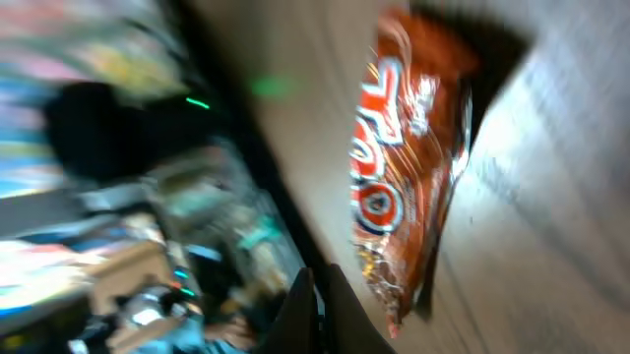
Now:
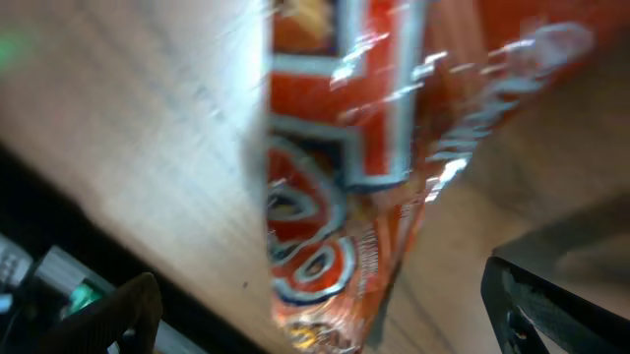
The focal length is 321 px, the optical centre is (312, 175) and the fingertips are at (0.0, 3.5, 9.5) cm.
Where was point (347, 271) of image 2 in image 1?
[397, 218]
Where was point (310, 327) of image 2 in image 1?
[370, 253]
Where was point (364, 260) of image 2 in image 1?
[409, 214]
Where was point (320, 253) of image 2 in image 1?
[380, 195]
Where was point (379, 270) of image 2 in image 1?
[418, 228]
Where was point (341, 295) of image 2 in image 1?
[392, 235]
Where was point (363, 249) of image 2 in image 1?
[408, 205]
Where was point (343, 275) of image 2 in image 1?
[394, 220]
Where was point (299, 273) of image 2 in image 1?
[367, 203]
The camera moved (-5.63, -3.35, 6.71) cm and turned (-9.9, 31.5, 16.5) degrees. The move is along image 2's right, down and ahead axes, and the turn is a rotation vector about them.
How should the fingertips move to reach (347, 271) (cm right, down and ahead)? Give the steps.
In image 1: (397, 218)
Lens distortion: small
Without the rotation = (397, 218) rotated by (9.9, -31.5, -16.5) degrees = (219, 162)
Disparity in x = 219 - 347 = -128 px
Pixels from centre = 219 - 312 = -93 px
Depth = (focal length * move right - pixels from centre * move ahead) / disparity = (321 * (-5.63) - (-93) * 6.71) / (-128) = (-1807.23 - (-624.03)) / (-128) = -1183.2 / (-128) = 9.2 cm
Right of the camera = (x - centre x) * depth / focal length = (347 - 312) * 9.2 / 321 = 1.0 cm
Down from the camera = (y - centre y) * depth / focal length = (271 - 175) * 9.2 / 321 = 2.8 cm
From the fingertips = (right, down, depth) - fingertips = (1.0, 2.8, 9.2) - (0.0, 3.5, 9.5) = (1.0, -0.7, -0.3) cm
Between the fingers? yes
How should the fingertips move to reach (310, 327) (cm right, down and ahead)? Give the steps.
In image 1: (370, 253)
Lens distortion: small
Without the rotation = (370, 253) rotated by (9.9, -31.5, -16.5) degrees = (203, 204)
Disparity in y = 204 - 327 = -123 px
Pixels from centre = 204 - 175 = 29 px
Depth = (focal length * move down - pixels from centre * move ahead) / disparity = (321 * (-3.35) - 29 * 6.71) / (-123) = (-1075.35 - 194.59) / (-123) = -1269.94 / (-123) = 10.3 cm
Right of the camera = (x - centre x) * depth / focal length = (310 - 312) * 10.3 / 321 = -0.1 cm
Down from the camera = (y - centre y) * depth / focal length = (327 - 175) * 10.3 / 321 = 4.9 cm
From the fingertips = (right, down, depth) - fingertips = (-0.1, 4.9, 10.3) - (0.0, 3.5, 9.5) = (-0.1, 1.4, 0.8) cm
Between the fingers? maybe
